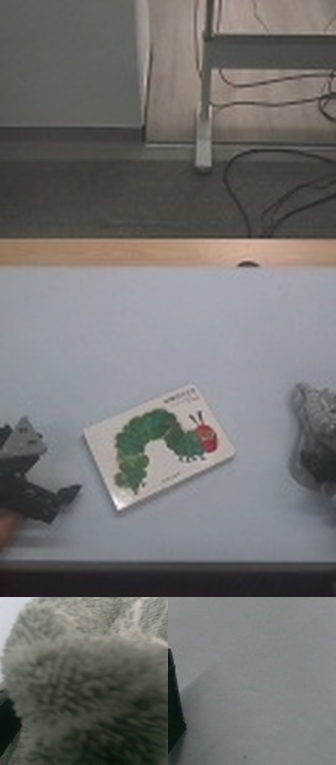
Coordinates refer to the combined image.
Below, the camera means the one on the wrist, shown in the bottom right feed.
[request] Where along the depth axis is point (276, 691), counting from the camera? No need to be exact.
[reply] about 10 cm
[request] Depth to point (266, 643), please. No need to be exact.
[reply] about 11 cm
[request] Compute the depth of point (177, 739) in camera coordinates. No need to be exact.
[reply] about 10 cm
